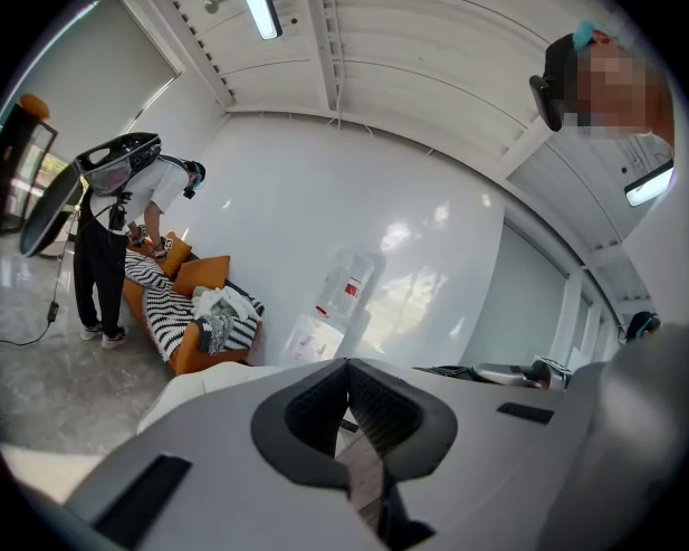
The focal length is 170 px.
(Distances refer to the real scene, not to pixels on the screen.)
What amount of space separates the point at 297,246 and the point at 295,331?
2.310 ft

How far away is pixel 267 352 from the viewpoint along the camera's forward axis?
4.110 feet

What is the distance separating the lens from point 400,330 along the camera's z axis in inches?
47.52

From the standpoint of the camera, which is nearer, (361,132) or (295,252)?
(295,252)

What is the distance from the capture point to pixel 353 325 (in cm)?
123.7

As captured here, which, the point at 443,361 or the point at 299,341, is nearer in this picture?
the point at 299,341

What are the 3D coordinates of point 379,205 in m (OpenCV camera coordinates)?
(0.292, -0.596, 1.362)

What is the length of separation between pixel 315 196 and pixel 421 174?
1005 mm

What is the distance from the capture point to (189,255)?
1395 mm

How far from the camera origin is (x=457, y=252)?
1260 millimetres

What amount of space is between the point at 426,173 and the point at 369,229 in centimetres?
82.4

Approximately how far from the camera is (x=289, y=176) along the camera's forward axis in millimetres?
1472

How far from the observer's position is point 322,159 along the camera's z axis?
1477mm

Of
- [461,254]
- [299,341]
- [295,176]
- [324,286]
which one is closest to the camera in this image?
[299,341]

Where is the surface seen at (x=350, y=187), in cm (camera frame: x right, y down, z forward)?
(5.0, -78.2, 140.6)

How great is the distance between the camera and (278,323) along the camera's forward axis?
1.279m

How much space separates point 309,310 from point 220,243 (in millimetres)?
1118

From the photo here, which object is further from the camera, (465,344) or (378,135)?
(378,135)

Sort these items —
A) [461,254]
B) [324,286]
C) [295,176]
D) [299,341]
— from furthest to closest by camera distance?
[295,176] → [461,254] → [324,286] → [299,341]

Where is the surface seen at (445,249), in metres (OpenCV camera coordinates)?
(0.824, -0.214, 1.270)

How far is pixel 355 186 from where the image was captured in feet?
4.607

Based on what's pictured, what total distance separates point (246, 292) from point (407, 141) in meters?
2.148

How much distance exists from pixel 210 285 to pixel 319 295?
927mm
